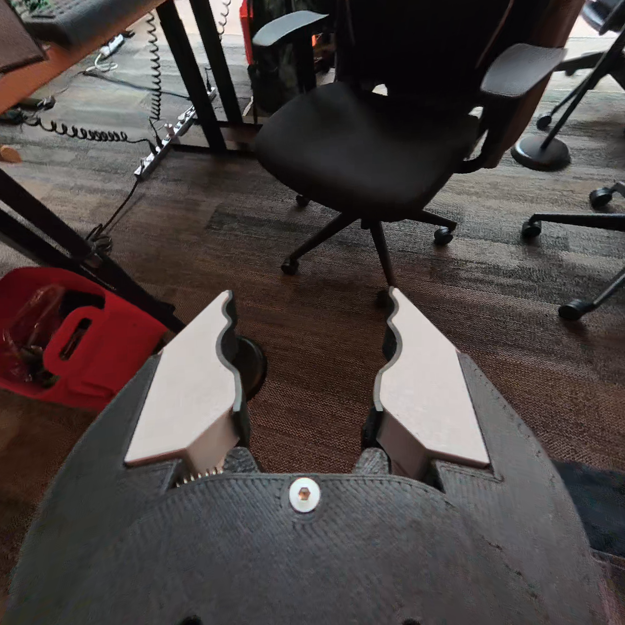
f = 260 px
distance camera to the spot at pixel (254, 108) = 59.2 inches
measured depth of the spot at pixel (47, 107) = 74.1 inches
distance from camera to the spot at pixel (440, 369) = 3.2 inches
